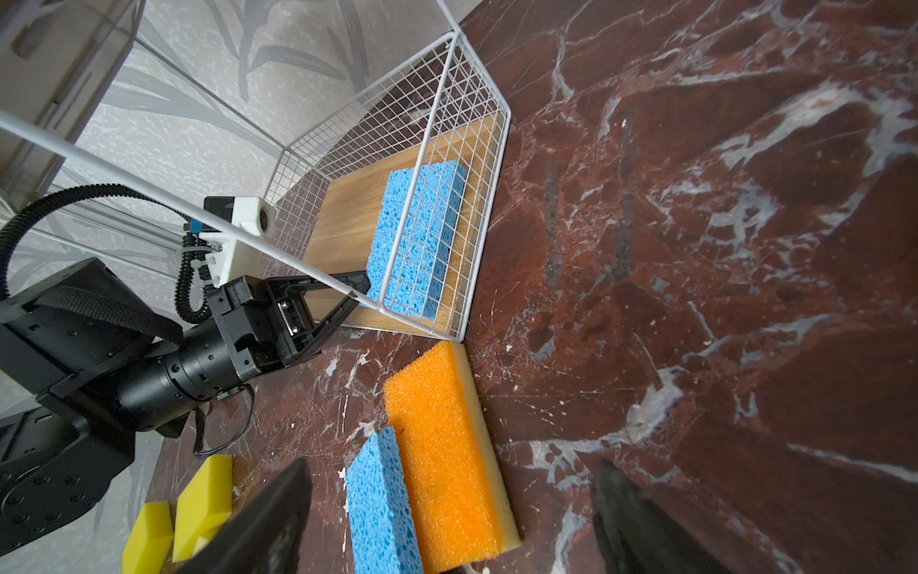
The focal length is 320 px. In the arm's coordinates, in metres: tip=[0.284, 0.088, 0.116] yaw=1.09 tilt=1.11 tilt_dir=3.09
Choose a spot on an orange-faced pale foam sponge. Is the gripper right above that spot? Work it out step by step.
Orange-faced pale foam sponge: pixel (457, 495)
Going straight down, the gripper lands at: (576, 471)
Error right in the image ≈ -0.063 m
Error up in the image ≈ -0.011 m
Image right, in the arm's axes = (cos(yaw), sin(yaw)) = (cos(1.09), sin(1.09)) = (0.462, 0.887)
Image up, in the arm's axes = (-sin(yaw), cos(yaw)) = (-0.887, 0.462)
Move = error right · image right + error up · image up = -0.063 · (0.462, 0.887) + (-0.011) · (-0.887, 0.462) = (-0.019, -0.061) m
Goal = tip + move = (0.284, 0.088) + (-0.019, -0.061) = (0.265, 0.027) m
Distance to move = √((-0.019)² + (-0.061)²) = 0.064 m
Lined up (within 0.02 m)? 0.064 ≥ 0.02, so no
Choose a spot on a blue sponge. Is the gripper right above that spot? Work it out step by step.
Blue sponge: pixel (384, 539)
Going straight down, the gripper lands at: (576, 471)
Error right in the image ≈ -0.107 m
Error up in the image ≈ -0.032 m
Image right, in the arm's axes = (cos(yaw), sin(yaw)) = (cos(1.09), sin(1.09)) = (0.462, 0.887)
Image up, in the arm's axes = (-sin(yaw), cos(yaw)) = (-0.887, 0.462)
Move = error right · image right + error up · image up = -0.107 · (0.462, 0.887) + (-0.032) · (-0.887, 0.462) = (-0.021, -0.110) m
Goal = tip + move = (0.284, 0.088) + (-0.021, -0.110) = (0.263, -0.022) m
Distance to move = √((-0.021)² + (-0.110)²) = 0.112 m
Lined up (within 0.02 m)? 0.112 ≥ 0.02, so no
